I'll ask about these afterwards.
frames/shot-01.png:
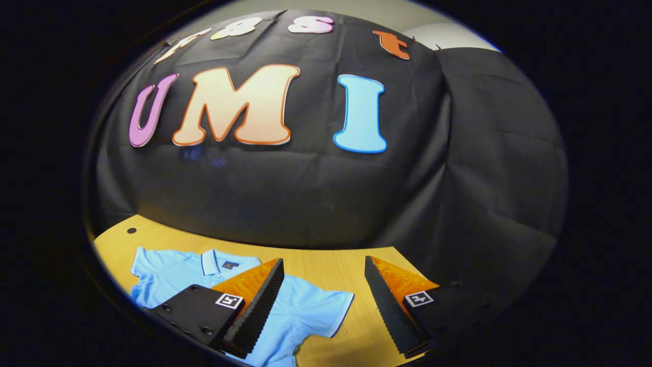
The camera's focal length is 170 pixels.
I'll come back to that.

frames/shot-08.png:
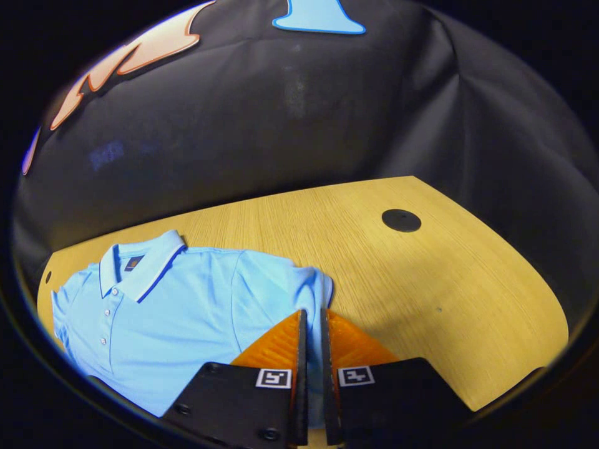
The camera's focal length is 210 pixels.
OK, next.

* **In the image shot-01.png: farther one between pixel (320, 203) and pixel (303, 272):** pixel (320, 203)
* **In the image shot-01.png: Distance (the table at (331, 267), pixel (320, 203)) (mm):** 204
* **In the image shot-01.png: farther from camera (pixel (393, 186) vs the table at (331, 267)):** pixel (393, 186)
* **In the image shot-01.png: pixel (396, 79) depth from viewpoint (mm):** 458
